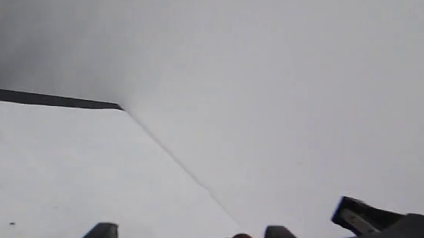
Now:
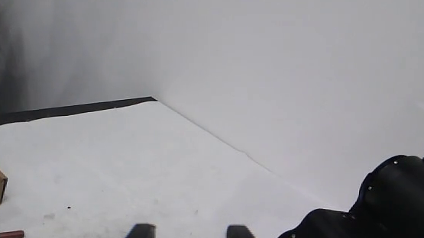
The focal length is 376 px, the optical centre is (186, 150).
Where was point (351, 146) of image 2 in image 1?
[289, 201]
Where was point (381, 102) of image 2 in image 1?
[325, 163]
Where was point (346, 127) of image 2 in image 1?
[287, 181]
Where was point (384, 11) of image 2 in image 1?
[344, 76]
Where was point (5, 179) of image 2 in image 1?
out of view
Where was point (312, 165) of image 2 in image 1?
[246, 212]
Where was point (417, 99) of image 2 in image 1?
[359, 167]
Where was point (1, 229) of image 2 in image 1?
out of view
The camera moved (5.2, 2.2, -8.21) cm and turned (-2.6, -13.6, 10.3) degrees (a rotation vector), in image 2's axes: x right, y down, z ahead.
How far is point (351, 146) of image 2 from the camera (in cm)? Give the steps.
In image 1: (289, 201)
Lens distortion: small
With the camera's turn undone = (289, 201) rotated by (2.6, 13.6, -10.3) degrees = (400, 158)
Parallax in x = 400 - 351 = 49 px
Pixels from centre = 400 - 186 = 214 px
Depth = (focal length · move right - pixels from centre · move ahead) / parallax = (376 · 5.2 - 214 · (-8.21)) / 49 = (1955.2 - (-1756.94)) / 49 = 3712.14 / 49 = 75.8 cm
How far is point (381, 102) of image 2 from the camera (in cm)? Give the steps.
In image 1: (325, 163)
Lens distortion: small
With the camera's turn undone = (325, 163) rotated by (2.6, 13.6, -10.3) degrees = (437, 109)
Parallax in x = 437 - 381 = 56 px
Pixels from centre = 437 - 186 = 251 px
Depth = (focal length · move right - pixels from centre · move ahead) / parallax = (376 · 5.2 - 251 · (-8.21)) / 56 = (1955.2 - (-2060.71)) / 56 = 4015.91 / 56 = 71.7 cm
